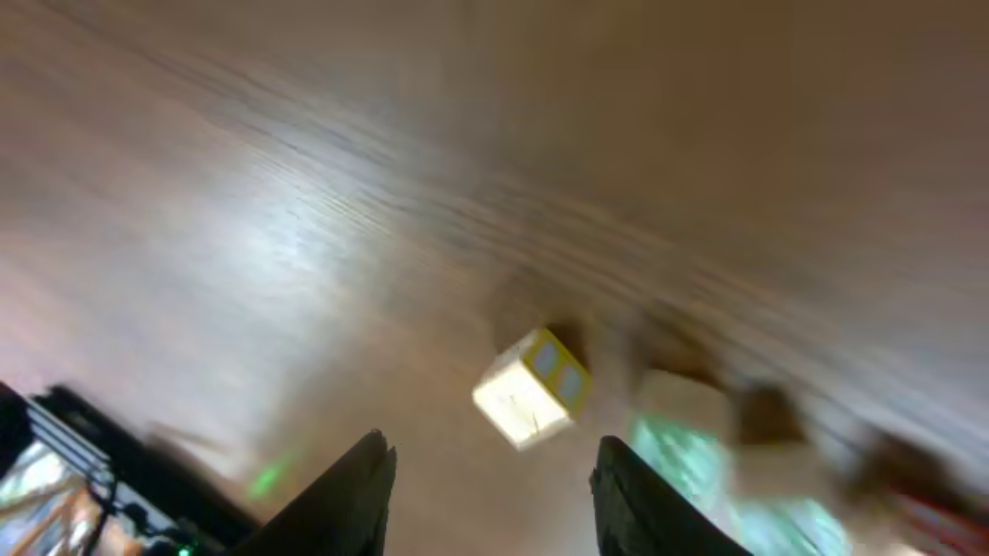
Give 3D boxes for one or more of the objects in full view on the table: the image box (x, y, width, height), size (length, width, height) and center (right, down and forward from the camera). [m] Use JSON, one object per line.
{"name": "small white box", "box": [473, 329, 117, 120], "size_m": [0.035, 0.034, 0.028], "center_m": [0.015, 0.042, 0.203]}

